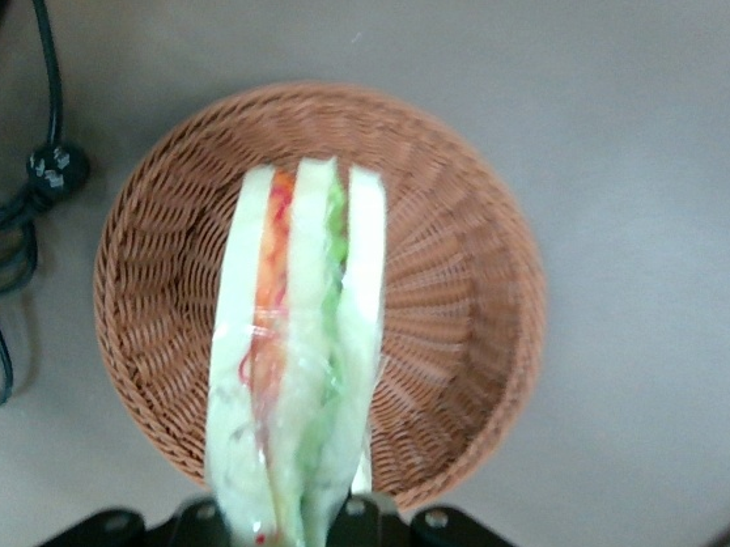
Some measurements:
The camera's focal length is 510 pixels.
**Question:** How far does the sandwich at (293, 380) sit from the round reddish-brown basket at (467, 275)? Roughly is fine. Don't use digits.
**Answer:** two hundred forty-nine millimetres

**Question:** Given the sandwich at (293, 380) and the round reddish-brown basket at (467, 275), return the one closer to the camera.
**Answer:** the sandwich

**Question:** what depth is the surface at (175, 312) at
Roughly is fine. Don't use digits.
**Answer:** three hundred seventy-nine millimetres

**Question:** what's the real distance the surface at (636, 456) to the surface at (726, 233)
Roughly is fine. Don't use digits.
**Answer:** one hundred seventy-six millimetres

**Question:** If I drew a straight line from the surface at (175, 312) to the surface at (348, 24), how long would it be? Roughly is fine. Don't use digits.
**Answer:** two hundred forty millimetres

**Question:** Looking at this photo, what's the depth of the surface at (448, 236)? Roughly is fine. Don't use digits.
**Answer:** three hundred forty-nine millimetres

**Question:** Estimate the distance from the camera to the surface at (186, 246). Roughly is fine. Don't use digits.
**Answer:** three hundred sixty-eight millimetres

